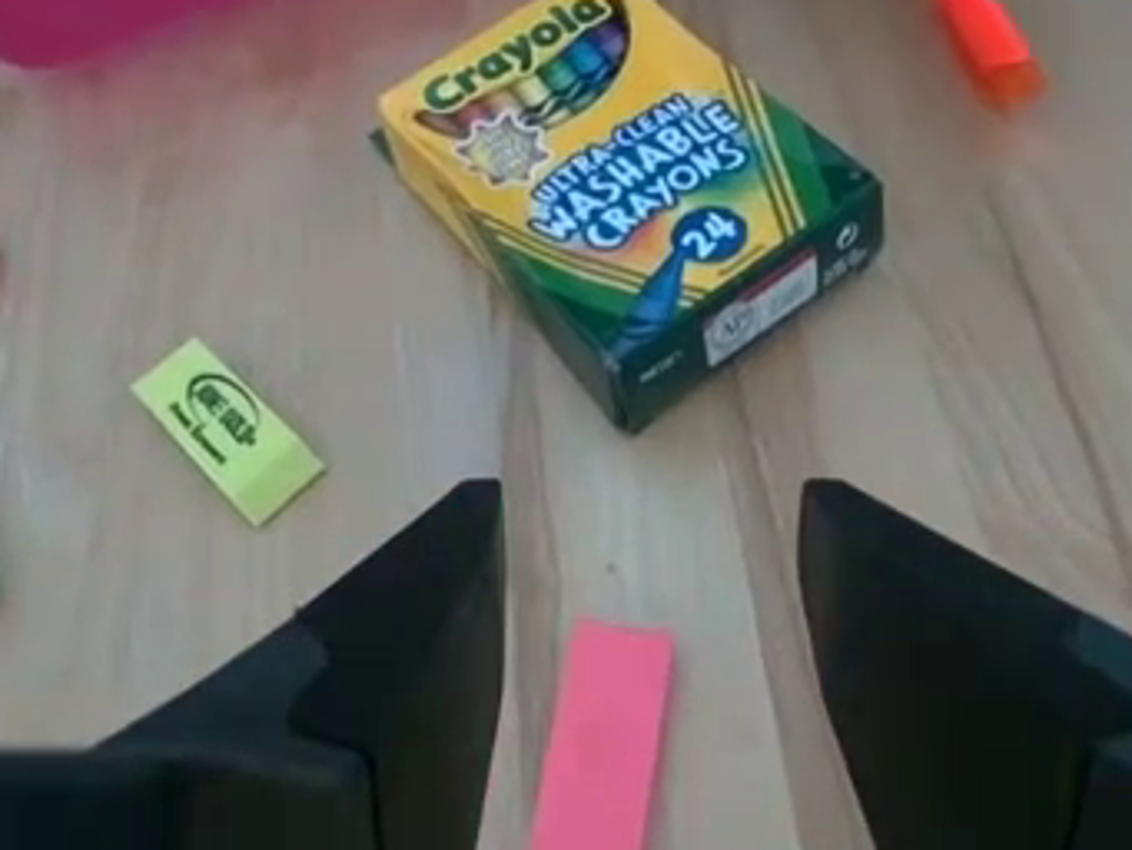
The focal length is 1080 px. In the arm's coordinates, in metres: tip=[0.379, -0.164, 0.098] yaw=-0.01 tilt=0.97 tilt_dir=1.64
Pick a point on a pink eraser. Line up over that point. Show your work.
Pink eraser: pixel (592, 795)
Going straight down, the gripper lands at: (684, 779)
Error right in the picture ≈ -0.016 m
Error up in the picture ≈ -0.003 m
Picture right, in the arm's axes = (cos(yaw), sin(yaw)) = (cos(-0.01), sin(-0.01)) = (1.000, -0.010)
Picture up, in the arm's axes = (-sin(yaw), cos(yaw)) = (0.010, 1.000)
Move = error right × picture right + error up × picture up = -0.016 × (1.000, -0.010) + (-0.003) × (0.010, 1.000) = (-0.016, -0.003) m
New position = tip + move = (0.379, -0.164) + (-0.016, -0.003) = (0.363, -0.167) m
Length of the move = √((-0.016)² + (-0.003)²) = 0.016 m
Lined up before moving (within 0.02 m)? 0.016 < 0.02, so yes
